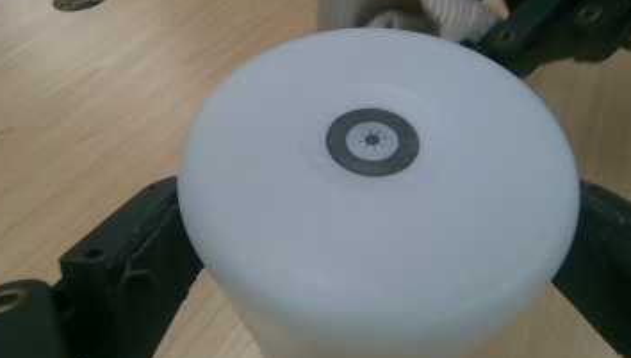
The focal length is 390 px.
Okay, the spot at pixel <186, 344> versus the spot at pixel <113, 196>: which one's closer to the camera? the spot at pixel <186, 344>
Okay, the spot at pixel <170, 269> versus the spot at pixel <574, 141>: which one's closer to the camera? the spot at pixel <170, 269>
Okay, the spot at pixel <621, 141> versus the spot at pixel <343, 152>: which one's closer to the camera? the spot at pixel <343, 152>
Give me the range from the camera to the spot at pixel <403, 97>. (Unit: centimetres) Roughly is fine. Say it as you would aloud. eight centimetres
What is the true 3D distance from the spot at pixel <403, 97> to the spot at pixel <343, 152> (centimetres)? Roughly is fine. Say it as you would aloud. two centimetres
